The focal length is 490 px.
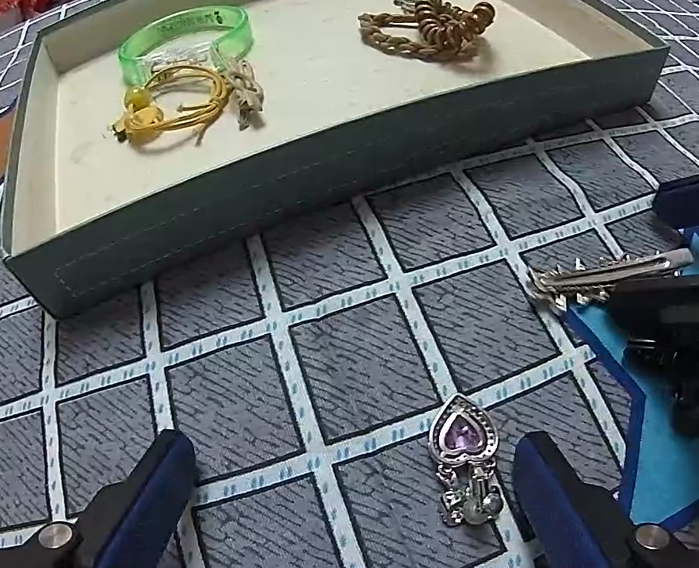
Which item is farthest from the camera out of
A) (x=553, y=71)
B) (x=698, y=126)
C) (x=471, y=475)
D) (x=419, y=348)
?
(x=698, y=126)

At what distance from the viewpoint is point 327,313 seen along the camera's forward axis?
0.14 m

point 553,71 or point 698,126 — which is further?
point 698,126

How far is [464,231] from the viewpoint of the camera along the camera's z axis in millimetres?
160

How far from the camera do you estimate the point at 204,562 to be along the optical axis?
104 millimetres

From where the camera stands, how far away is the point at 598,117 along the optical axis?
19.8cm

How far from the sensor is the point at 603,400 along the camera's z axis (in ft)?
0.41

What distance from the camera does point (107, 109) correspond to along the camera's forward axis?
8.48 inches

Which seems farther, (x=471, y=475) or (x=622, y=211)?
(x=622, y=211)

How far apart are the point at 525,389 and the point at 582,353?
0.075 ft

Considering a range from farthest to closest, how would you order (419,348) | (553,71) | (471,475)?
(553,71)
(419,348)
(471,475)

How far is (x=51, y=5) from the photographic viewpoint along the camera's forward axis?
1701mm

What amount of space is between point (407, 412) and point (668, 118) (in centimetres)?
20.4

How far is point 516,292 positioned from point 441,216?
0.04 metres

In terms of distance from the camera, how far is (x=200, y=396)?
0.13 metres

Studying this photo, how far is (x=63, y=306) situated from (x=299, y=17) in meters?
0.21

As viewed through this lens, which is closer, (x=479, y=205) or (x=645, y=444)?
(x=645, y=444)

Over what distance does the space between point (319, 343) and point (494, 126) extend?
0.10 meters

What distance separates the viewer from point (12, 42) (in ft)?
1.04

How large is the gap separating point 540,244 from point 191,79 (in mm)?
177

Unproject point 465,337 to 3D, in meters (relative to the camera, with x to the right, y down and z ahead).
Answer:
(0.033, 0.015, 0.138)

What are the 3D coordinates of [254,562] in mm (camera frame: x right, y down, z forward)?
(-24, 68, 104)

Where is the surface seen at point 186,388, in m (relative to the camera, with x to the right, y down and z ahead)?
(-0.047, 0.029, 0.132)
